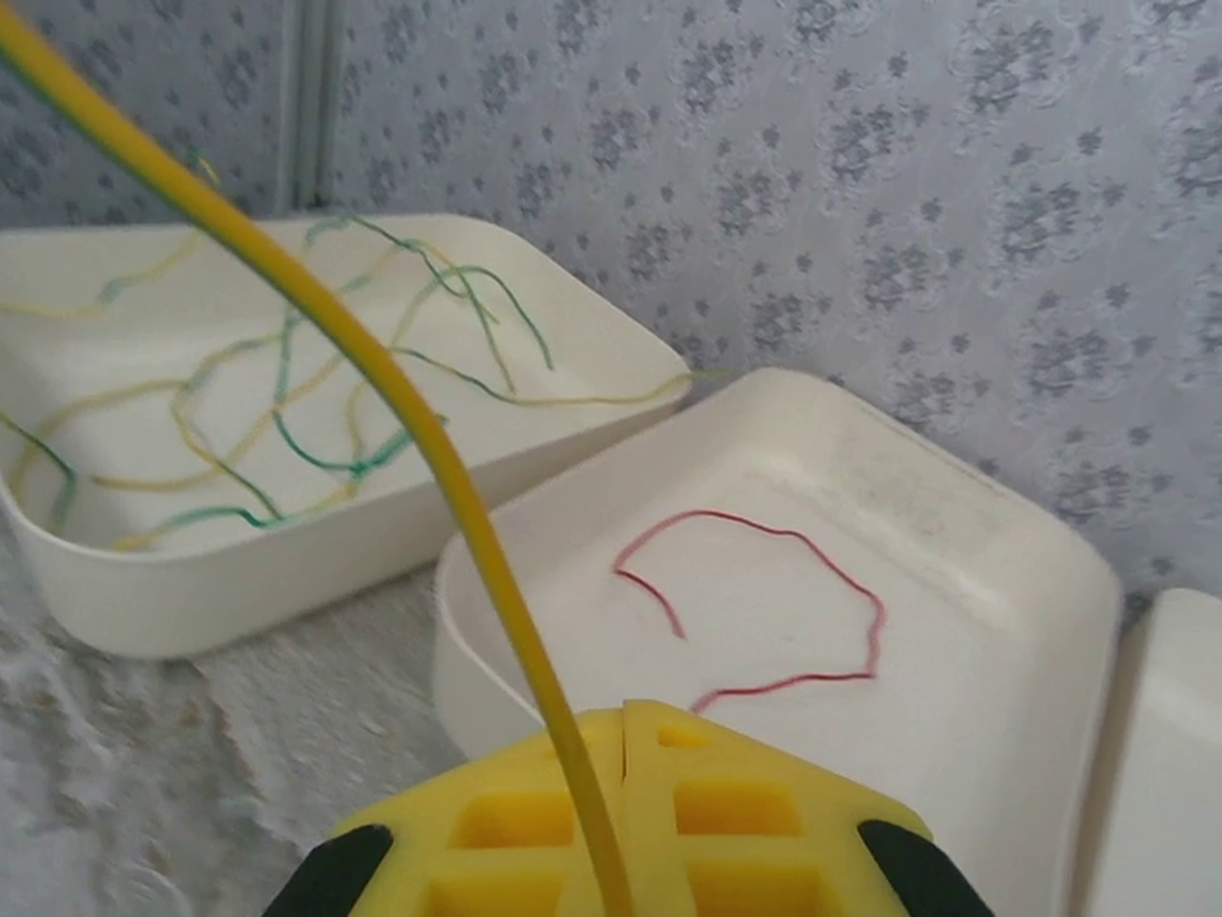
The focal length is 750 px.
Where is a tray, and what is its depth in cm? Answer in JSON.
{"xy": [974, 726], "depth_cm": 41.0}
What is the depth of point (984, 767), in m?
0.382
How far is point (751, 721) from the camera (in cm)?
37.0
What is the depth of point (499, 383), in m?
0.541
